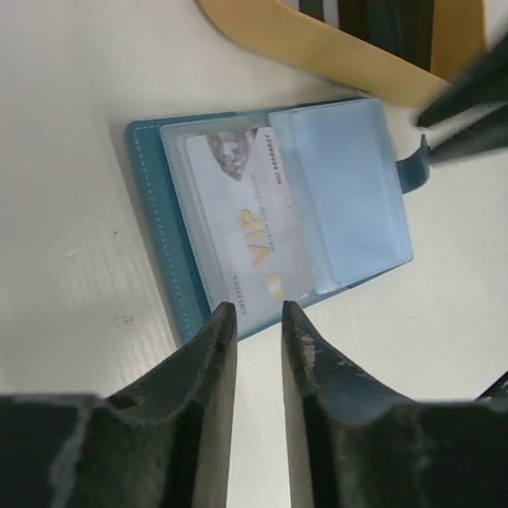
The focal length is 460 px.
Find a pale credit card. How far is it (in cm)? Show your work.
Position in the image: (233, 158)
Edges: (228, 132), (275, 314)
Apparent size = sqrt((275 - 228)^2 + (314 - 132)^2) = 188 px
Real size ≈ 8.8 cm
Distance from the camera = focal length * real size / apparent size = 460 * 8.8 / 188 = 21.5 cm
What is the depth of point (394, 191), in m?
0.26
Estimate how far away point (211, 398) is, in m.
0.08
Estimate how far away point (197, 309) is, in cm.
20.1
